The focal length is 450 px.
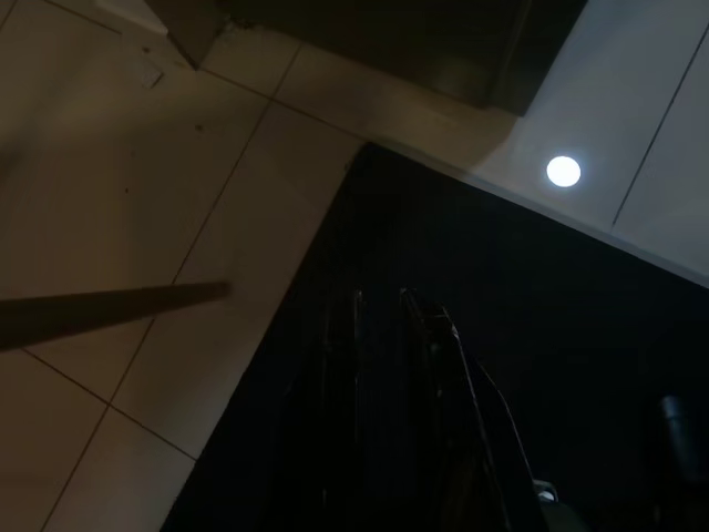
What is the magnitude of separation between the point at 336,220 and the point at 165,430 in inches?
18.97

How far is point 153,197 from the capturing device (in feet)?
2.810

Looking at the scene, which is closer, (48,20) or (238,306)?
(238,306)

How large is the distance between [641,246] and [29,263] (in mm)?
1113

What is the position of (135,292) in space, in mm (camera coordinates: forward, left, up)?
(575, 285, -35)

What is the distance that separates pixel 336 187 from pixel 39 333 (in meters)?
0.506

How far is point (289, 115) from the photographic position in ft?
2.770

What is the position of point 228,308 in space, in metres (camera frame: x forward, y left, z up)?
(0.802, 0.228, -0.079)

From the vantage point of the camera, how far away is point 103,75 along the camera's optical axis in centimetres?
90.4

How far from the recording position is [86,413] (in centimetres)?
80.9

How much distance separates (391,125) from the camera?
2.651 feet

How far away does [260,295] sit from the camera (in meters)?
0.796

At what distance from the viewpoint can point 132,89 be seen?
0.891m

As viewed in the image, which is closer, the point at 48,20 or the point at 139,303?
the point at 139,303

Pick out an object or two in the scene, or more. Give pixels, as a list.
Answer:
- black mat [532,333]

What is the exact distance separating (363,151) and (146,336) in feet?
1.723

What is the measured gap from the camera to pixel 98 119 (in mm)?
892

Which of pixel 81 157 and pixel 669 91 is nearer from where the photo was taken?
pixel 669 91
